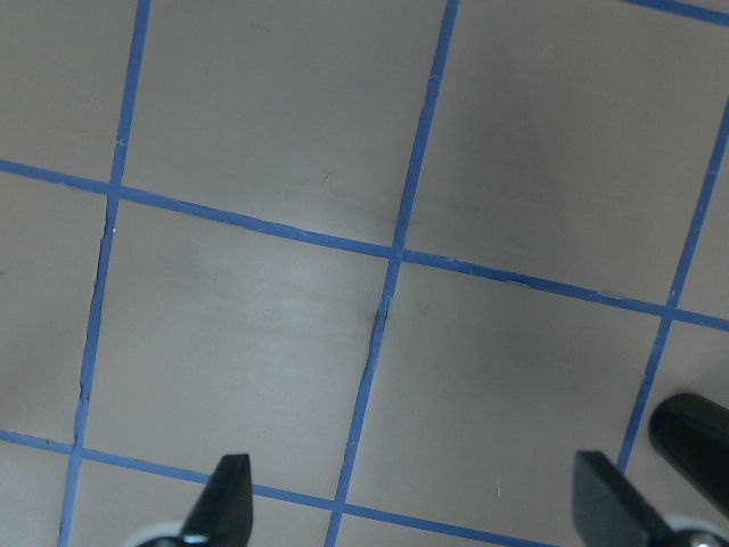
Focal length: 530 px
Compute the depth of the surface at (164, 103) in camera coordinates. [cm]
Approximately 42.9 cm
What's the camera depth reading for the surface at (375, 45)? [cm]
Approximately 42.2 cm
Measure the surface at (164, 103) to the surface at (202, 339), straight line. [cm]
Approximately 19.9 cm
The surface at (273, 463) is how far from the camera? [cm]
Approximately 47.4 cm
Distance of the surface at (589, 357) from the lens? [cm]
Approximately 46.0 cm
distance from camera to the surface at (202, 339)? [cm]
Approximately 45.8 cm
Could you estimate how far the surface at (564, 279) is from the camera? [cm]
Approximately 44.9 cm
